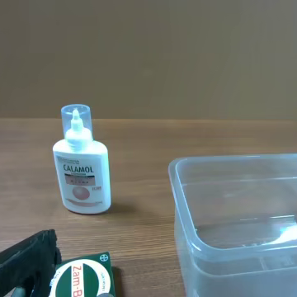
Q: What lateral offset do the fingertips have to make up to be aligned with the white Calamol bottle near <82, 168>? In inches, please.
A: left by 4.7
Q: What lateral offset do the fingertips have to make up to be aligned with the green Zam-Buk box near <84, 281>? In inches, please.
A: left by 3.6
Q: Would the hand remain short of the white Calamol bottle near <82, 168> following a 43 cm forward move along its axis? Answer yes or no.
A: No.
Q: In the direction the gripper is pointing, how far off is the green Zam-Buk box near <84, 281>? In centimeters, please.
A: 8.8
